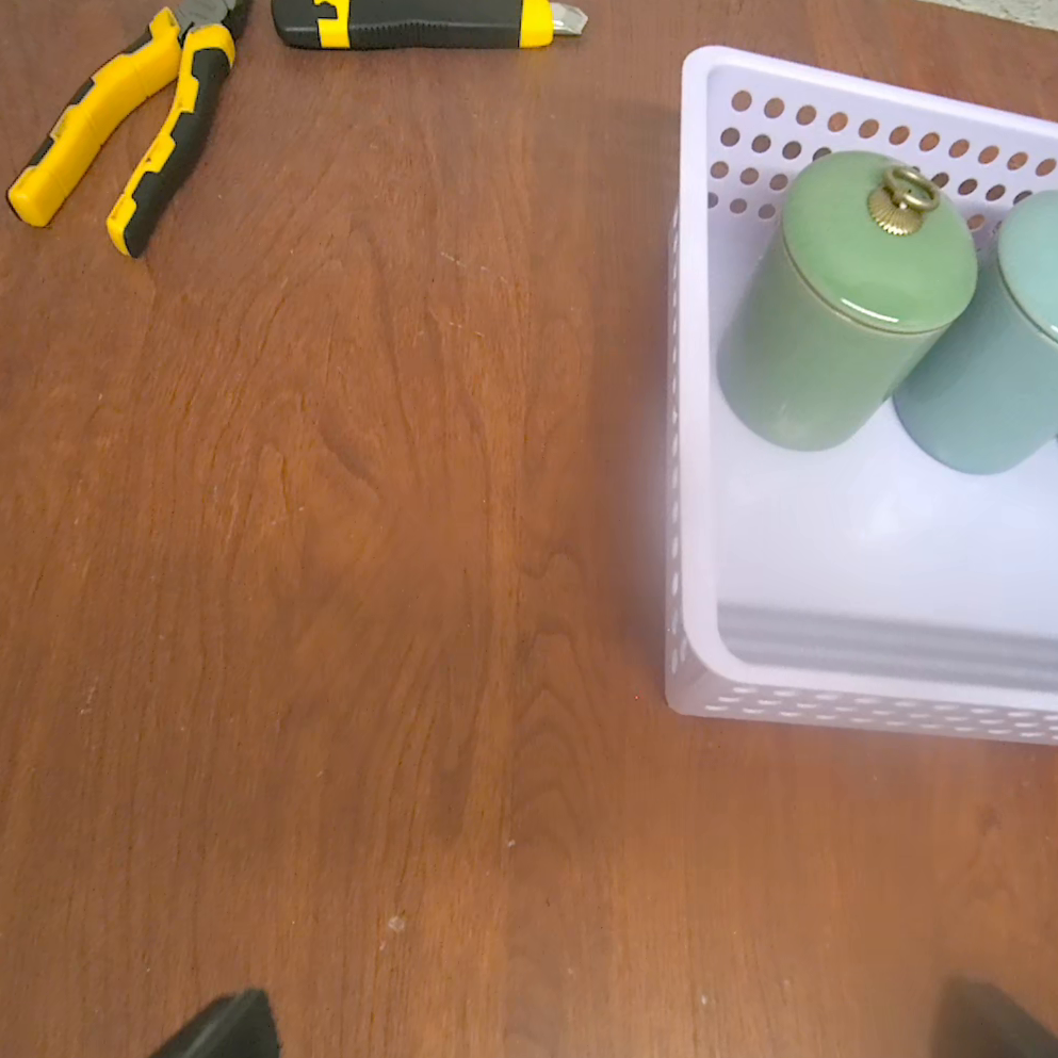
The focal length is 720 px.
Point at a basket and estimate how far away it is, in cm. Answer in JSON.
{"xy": [885, 590], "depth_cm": 32.2}
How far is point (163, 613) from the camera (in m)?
0.264
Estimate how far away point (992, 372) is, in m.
0.302
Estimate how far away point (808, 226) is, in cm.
26.5
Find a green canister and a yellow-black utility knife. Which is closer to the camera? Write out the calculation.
Green canister: pixel (864, 279), depth: about 26.2 cm
Yellow-black utility knife: pixel (331, 9), depth: about 35.5 cm
Compare the depths: 26.2 < 35.5
Answer: green canister
